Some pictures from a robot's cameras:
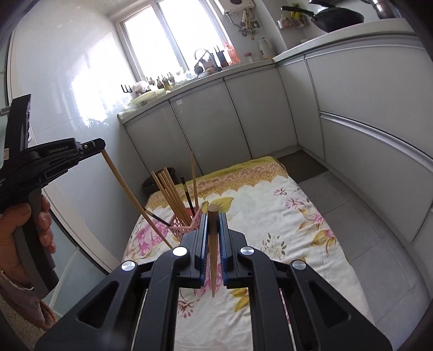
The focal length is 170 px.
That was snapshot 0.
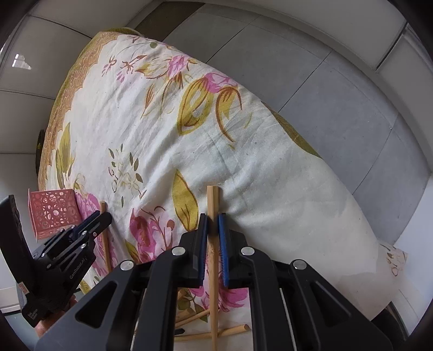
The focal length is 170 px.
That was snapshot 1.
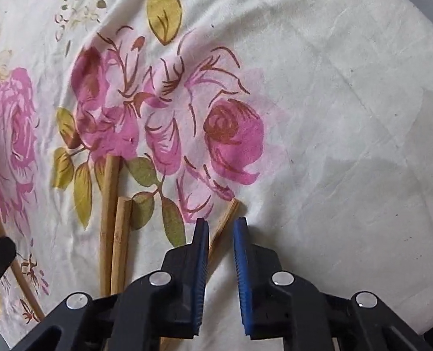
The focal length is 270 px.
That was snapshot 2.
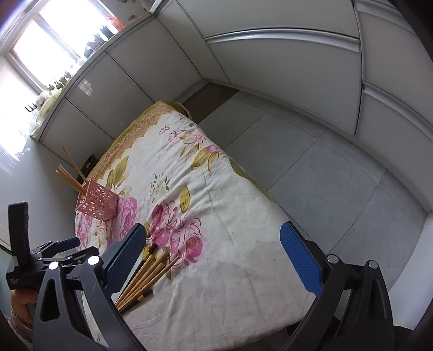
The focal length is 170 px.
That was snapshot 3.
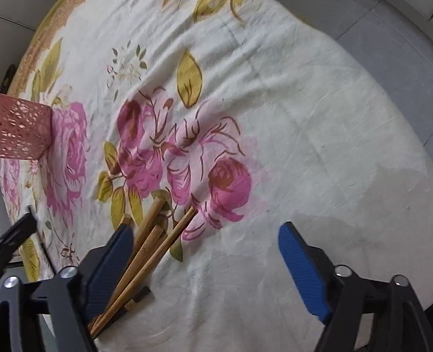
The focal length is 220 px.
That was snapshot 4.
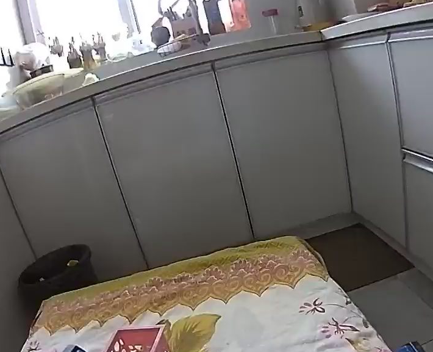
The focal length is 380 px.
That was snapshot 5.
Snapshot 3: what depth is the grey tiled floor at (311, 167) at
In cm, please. 51.2 centimeters.
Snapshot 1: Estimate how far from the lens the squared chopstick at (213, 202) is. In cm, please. I'd estimate 12.1 centimeters.
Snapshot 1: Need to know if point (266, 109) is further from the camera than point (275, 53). No.
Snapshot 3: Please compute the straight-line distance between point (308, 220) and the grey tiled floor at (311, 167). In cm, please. It comes to 18.8 centimeters.
